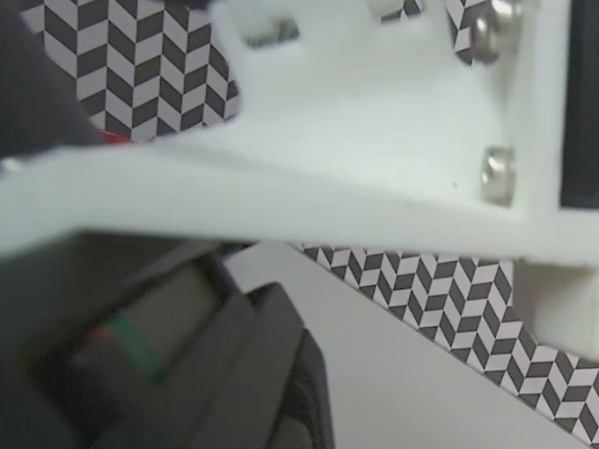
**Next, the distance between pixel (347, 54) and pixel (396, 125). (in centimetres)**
roughly 1.0 cm

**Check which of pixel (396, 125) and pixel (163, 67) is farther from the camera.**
pixel (163, 67)

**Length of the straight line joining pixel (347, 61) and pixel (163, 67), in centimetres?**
roughly 65.1 cm

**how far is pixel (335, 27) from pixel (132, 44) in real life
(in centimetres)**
roughly 63.3 cm

